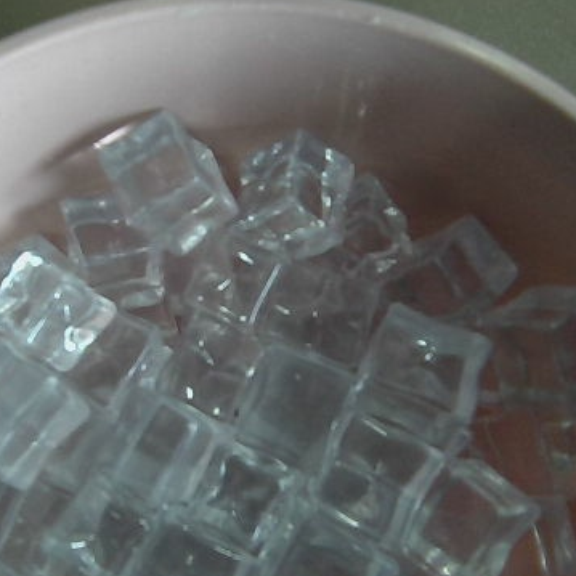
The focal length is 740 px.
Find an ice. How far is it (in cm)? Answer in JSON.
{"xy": [172, 190], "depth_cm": 16.7}
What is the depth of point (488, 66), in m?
0.131
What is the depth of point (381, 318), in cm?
17.3
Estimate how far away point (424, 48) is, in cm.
13.2
